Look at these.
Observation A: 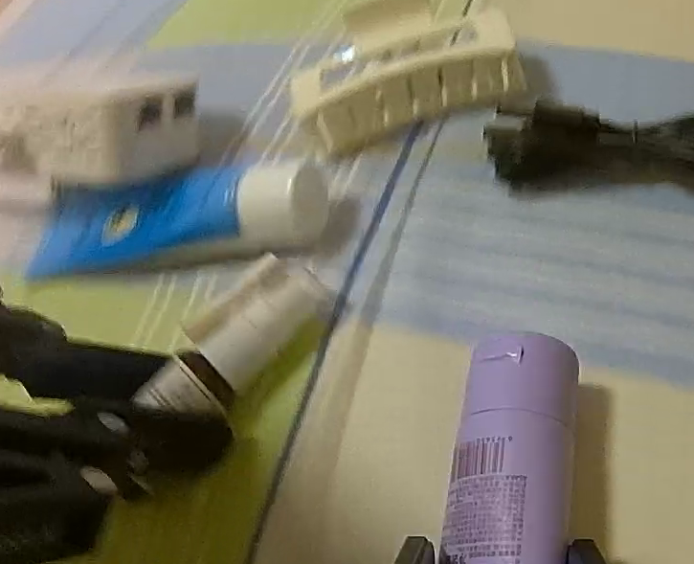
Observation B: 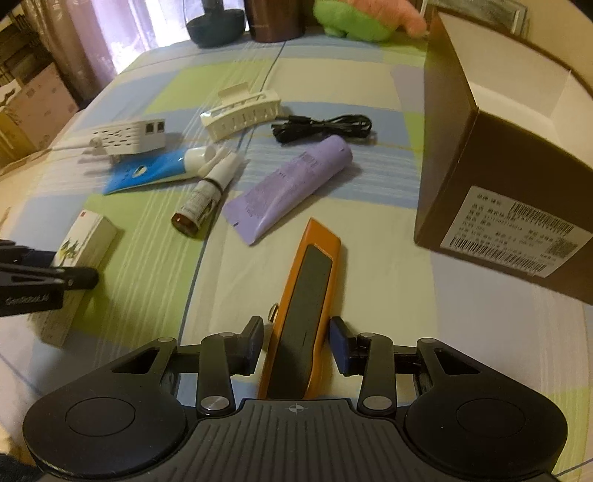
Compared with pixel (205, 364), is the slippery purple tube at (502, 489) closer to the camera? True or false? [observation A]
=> True
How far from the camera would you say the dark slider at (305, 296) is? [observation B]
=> 144mm
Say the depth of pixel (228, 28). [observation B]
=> 393mm
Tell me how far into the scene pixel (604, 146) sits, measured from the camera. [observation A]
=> 216mm
